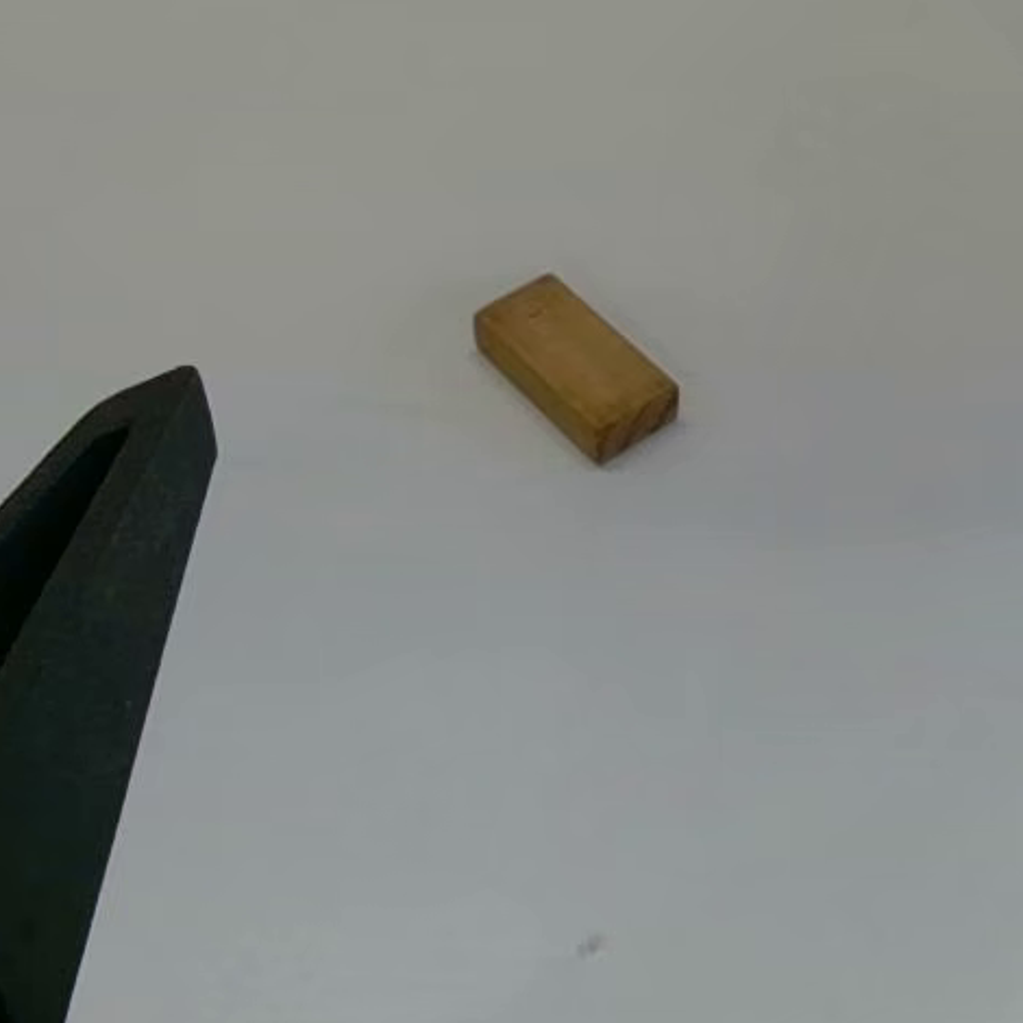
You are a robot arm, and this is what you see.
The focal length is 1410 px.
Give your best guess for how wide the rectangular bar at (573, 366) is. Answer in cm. Best guess: 3.2 centimetres.
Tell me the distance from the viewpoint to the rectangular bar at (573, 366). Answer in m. Looks like 0.392 metres.
